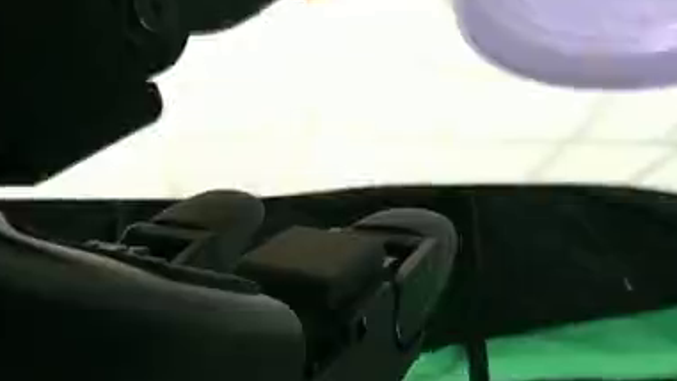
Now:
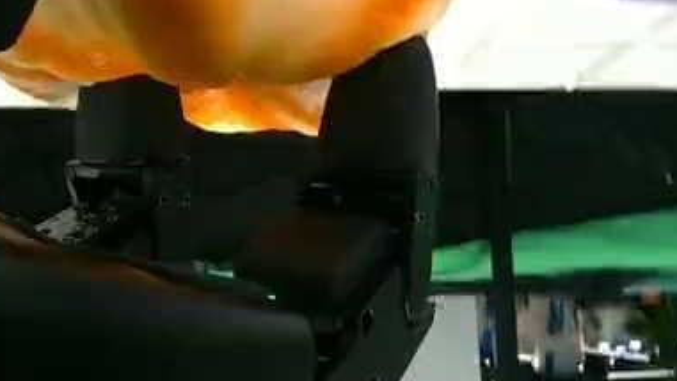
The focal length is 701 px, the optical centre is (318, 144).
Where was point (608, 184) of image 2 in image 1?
[573, 291]
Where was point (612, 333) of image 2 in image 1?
out of view
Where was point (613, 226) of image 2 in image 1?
[580, 332]
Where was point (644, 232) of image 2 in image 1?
[608, 337]
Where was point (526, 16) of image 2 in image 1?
[486, 112]
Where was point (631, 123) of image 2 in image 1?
[590, 235]
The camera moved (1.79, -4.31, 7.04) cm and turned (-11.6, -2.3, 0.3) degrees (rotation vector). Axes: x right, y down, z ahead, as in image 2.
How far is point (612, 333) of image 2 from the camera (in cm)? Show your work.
Match in image 1: out of view, so can't triangulate
Estimated depth ~ 439.7 cm
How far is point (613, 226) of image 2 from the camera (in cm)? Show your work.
Match in image 1: (580, 332)
Lens distortion: small
With the camera's turn undone = (580, 332) rotated by (11.6, 2.3, -0.3) degrees = (604, 186)
Disparity in y = 186 - 226 = -40 px
Pixels from centre = 186 - 144 = 42 px
Depth = (focal length * move down - pixels from centre * move ahead) / disparity = (701 * (-4.31) - 42 * 7.04) / (-40) = (-3021.31 - 295.68) / (-40) = -3316.99 / (-40) = 82.9 cm
